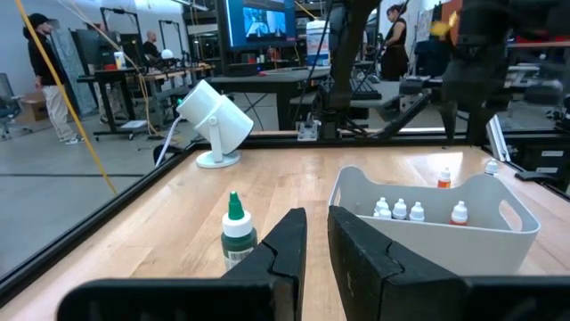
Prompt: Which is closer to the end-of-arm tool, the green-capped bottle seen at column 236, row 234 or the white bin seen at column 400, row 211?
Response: It's the green-capped bottle.

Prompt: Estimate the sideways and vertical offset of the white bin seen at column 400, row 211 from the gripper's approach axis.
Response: Move the gripper 5.5 inches right and 5.3 inches down.

